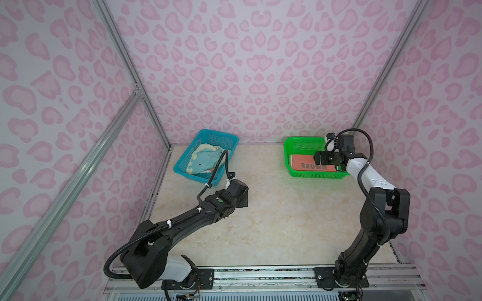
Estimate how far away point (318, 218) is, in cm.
91.2
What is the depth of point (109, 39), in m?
0.76
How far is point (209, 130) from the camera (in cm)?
118.1
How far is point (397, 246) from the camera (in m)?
0.86
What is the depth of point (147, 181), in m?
1.06
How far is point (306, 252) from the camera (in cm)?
81.4
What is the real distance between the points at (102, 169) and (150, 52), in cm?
54.9
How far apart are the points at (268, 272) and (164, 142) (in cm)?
95.9
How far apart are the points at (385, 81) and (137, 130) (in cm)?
125.3
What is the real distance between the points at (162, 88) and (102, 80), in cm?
28.0
